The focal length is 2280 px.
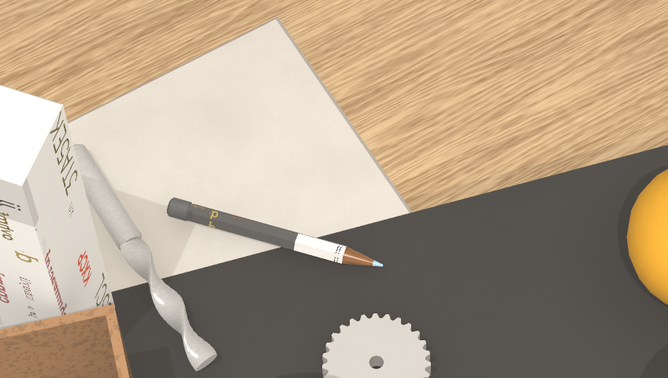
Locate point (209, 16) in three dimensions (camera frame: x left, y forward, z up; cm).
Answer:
(11.5, 210.8, 15.9)

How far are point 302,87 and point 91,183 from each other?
111 mm

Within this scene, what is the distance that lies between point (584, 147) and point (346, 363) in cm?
107.2

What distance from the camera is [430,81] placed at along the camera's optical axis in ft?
6.783

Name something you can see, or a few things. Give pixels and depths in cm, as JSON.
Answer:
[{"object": "pencil", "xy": [266, 233], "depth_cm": 102.0}]

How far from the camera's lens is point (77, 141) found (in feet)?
3.465

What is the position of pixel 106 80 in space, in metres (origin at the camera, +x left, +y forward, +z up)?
(0.207, 2.078, 0.099)

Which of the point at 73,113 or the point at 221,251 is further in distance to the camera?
the point at 73,113

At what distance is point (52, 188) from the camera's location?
0.878 metres

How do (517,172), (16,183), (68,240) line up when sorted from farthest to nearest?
(517,172)
(68,240)
(16,183)

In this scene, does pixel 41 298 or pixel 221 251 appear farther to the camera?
pixel 221 251

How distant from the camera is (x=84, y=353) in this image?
0.954m

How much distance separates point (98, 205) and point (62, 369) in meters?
0.095

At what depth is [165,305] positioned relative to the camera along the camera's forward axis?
1004mm

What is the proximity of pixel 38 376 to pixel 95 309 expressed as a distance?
0.172 ft

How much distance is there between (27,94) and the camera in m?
0.862

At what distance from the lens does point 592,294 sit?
3.313ft

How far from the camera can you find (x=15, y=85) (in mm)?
2078
